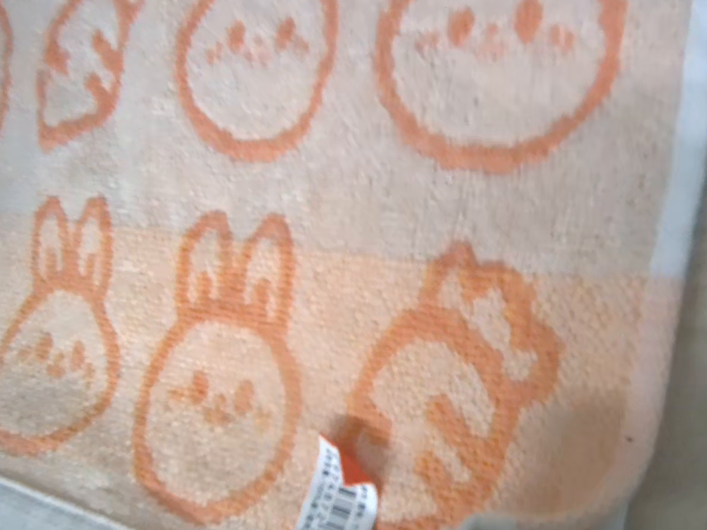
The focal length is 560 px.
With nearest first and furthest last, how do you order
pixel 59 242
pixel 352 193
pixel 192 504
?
pixel 352 193, pixel 192 504, pixel 59 242

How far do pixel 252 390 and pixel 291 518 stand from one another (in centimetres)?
2.9

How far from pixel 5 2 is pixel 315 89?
12.2cm

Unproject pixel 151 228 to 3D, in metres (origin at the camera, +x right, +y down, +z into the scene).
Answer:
(-0.050, -0.008, 0.156)

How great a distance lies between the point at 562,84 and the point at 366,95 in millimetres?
41

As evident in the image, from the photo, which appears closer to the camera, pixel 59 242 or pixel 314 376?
pixel 314 376

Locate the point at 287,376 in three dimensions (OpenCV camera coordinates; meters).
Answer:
(-0.014, 0.024, 0.130)

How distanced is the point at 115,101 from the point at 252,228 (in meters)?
0.058

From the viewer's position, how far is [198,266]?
5.75 inches

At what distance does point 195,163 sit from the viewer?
0.149 metres

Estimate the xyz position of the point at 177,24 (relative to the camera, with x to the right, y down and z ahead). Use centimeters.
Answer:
(-4.2, -5.5, 15.5)

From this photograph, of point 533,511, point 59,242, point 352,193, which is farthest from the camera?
point 59,242

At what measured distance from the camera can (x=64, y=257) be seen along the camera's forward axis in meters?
0.175

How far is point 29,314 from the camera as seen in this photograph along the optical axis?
182 mm

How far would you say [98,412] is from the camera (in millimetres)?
164

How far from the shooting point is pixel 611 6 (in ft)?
0.319

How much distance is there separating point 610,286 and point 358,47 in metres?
0.071

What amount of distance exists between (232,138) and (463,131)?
0.059 m

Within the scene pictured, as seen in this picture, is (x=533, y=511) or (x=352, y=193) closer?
(x=533, y=511)

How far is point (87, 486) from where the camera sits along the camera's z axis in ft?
0.543

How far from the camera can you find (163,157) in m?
0.155

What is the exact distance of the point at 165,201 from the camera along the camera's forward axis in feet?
0.505

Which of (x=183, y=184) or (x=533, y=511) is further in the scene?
(x=183, y=184)
